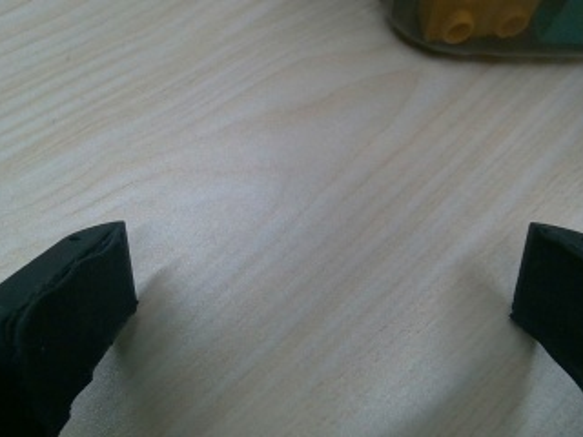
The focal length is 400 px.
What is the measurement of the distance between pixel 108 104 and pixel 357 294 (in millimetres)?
96

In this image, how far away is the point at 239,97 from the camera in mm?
125

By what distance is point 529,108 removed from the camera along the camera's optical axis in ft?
0.405

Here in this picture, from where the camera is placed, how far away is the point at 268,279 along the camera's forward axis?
0.099m

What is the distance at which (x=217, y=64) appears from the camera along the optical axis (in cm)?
13.1

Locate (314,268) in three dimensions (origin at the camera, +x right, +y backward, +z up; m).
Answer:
(0.006, -0.100, -0.013)

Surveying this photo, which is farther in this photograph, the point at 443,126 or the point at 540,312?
the point at 443,126

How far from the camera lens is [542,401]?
8.7 centimetres

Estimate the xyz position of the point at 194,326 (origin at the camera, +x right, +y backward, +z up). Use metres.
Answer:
(-0.023, -0.094, -0.026)

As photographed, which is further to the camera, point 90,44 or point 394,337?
point 90,44

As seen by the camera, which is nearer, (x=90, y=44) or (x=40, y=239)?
(x=40, y=239)

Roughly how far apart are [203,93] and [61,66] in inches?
1.99

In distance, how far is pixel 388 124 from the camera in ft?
0.395

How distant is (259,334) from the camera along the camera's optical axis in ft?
0.306

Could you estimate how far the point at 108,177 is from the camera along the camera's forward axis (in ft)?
0.367

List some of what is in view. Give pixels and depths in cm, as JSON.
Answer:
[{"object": "yellow block", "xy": [474, 20], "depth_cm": 12.0}]

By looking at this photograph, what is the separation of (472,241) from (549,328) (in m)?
0.031

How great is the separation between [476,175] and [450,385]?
5.8cm
